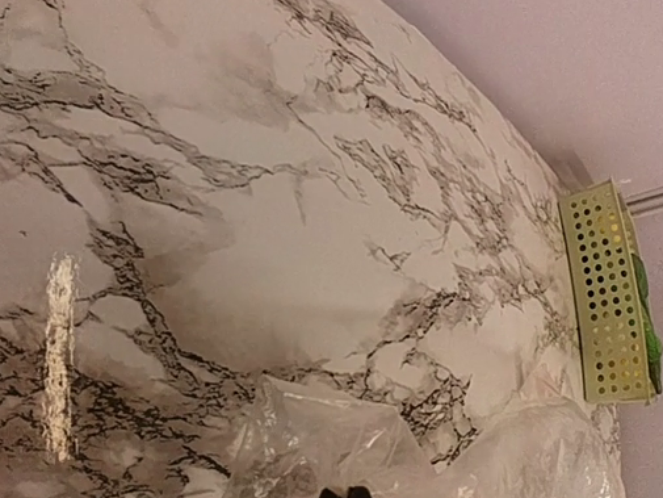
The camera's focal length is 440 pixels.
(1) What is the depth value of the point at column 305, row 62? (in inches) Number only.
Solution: 8.5
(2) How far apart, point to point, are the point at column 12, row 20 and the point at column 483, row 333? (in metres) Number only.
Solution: 0.305
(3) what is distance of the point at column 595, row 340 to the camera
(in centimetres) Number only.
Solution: 46.0
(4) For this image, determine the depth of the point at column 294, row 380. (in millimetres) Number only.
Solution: 163
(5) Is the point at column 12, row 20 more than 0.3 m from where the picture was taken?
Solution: No
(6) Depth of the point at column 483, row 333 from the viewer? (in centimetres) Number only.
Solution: 28.4
